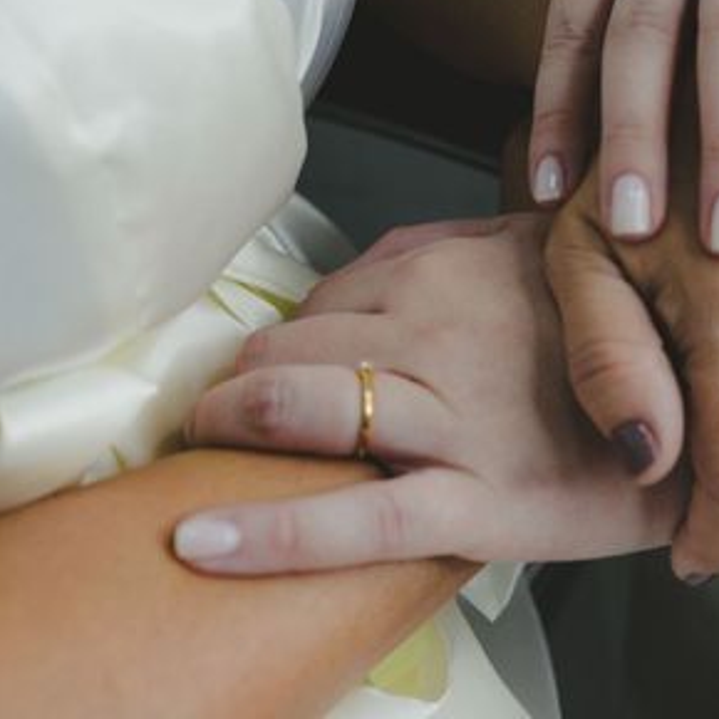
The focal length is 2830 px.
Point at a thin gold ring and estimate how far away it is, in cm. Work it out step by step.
Pixel: (365, 407)
Opposite edges: (363, 457), (365, 360)
Size in pixels = √((365 - 363)² + (457 - 360)²) = 97 px
True size ≈ 1.8 cm
Depth = focal length · true size / size in pixels = 2830 · 1.8 / 97 = 52.5 cm
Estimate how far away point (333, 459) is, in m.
0.533
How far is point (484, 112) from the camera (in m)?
0.737
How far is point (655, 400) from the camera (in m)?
0.523
